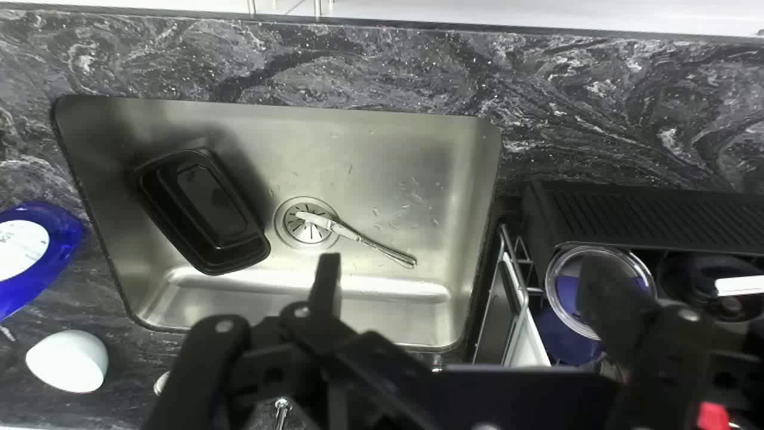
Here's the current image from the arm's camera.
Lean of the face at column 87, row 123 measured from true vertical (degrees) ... 2
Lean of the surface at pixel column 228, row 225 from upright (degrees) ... 88
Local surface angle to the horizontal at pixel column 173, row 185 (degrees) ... 34
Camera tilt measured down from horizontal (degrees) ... 56
